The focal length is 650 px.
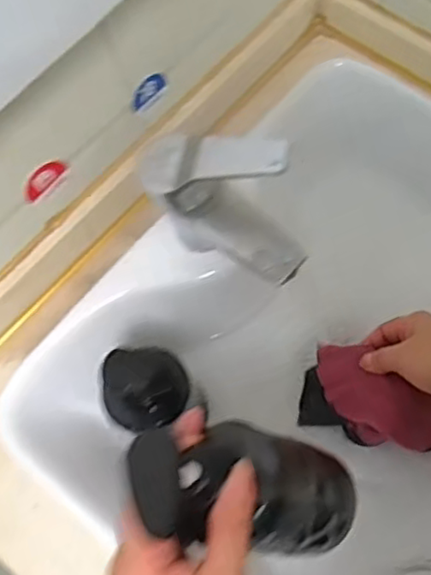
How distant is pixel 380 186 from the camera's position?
2.107ft

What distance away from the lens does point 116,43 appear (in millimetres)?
604

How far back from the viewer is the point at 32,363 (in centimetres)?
56.7

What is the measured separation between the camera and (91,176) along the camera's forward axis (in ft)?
2.244

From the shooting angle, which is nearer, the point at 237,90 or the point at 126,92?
the point at 126,92

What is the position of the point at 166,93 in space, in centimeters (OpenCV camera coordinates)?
(-4.8, -20.4, 69.5)

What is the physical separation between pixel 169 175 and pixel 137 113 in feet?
0.762

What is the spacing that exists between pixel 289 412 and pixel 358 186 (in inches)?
9.39

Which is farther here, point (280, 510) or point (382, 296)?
point (382, 296)

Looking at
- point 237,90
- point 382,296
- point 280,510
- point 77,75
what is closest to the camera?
point 280,510

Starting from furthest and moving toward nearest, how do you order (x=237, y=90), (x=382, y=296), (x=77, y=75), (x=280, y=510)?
(x=237, y=90)
(x=382, y=296)
(x=77, y=75)
(x=280, y=510)

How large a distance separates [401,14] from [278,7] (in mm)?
145

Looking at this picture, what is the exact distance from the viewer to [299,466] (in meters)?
0.391

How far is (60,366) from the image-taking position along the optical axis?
574 mm

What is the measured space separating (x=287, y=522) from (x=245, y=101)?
0.568 m

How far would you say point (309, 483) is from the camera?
39.2 centimetres

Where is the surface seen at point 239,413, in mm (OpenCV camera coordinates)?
(25, 117, 616)

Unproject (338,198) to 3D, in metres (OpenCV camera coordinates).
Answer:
(0.129, -0.093, 0.662)

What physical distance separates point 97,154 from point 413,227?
32.5 centimetres

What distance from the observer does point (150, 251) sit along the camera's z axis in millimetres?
592

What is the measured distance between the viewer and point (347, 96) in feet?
2.054

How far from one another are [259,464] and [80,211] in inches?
16.23
